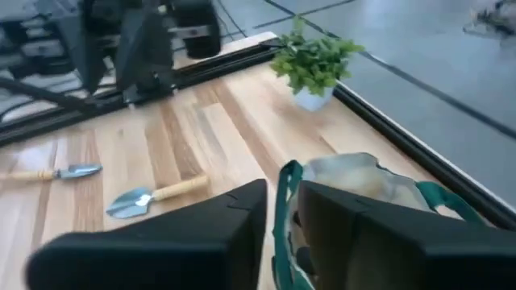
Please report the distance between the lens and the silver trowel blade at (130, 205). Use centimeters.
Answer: 41.8 cm from the camera.
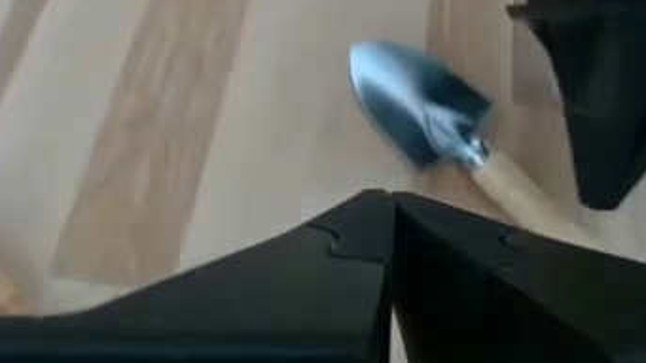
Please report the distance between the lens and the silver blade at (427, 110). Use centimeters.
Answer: 27.6 cm from the camera.
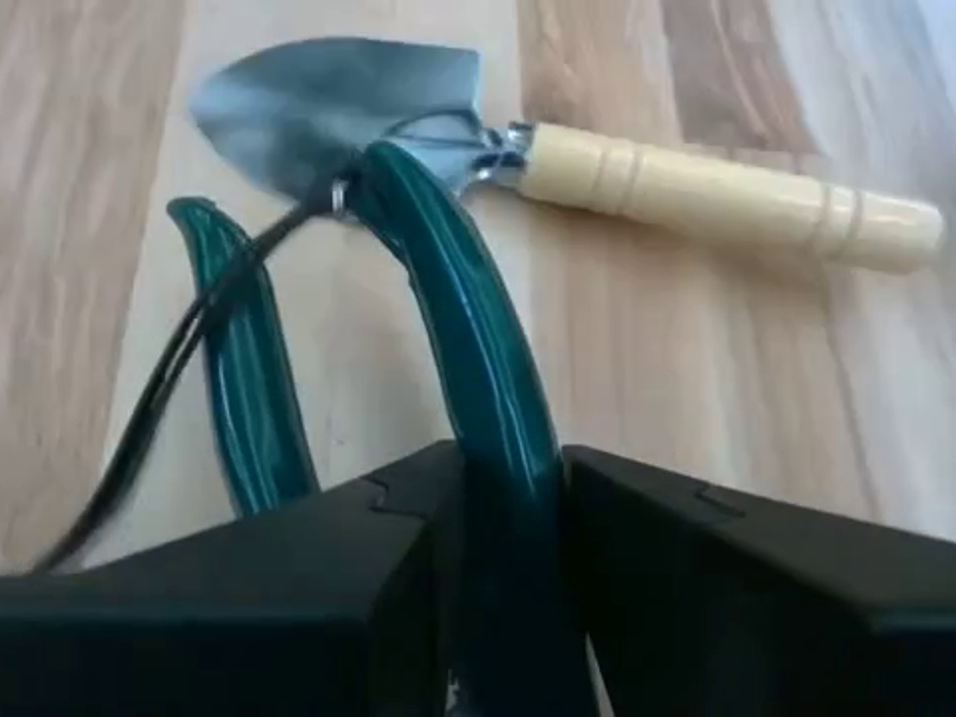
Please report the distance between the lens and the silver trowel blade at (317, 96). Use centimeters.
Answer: 15.3 cm from the camera.
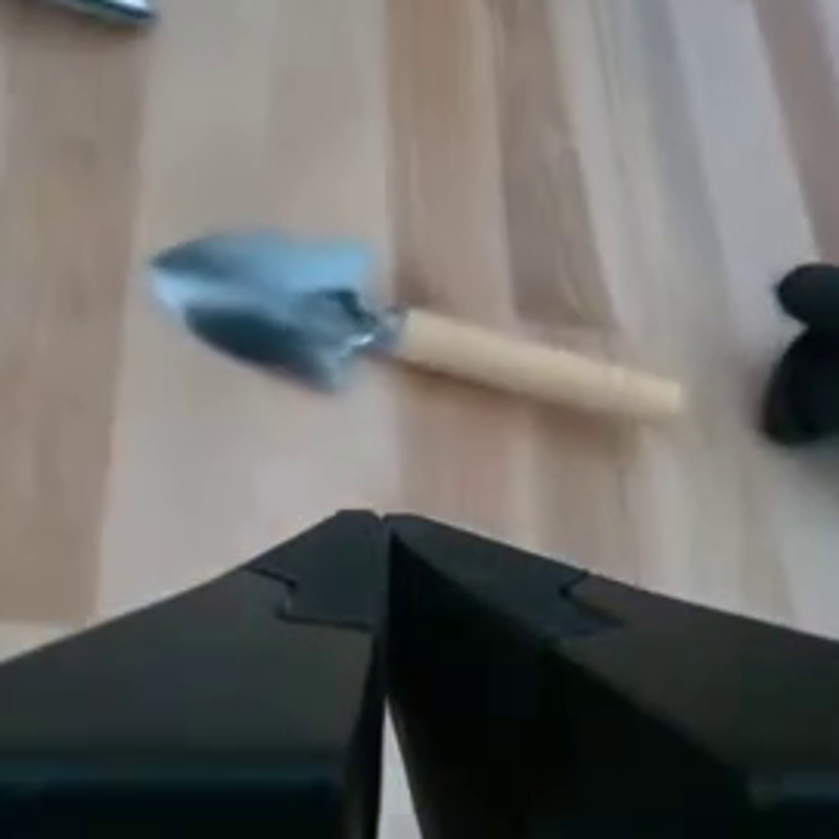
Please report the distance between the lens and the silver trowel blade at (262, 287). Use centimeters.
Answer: 32.3 cm from the camera.
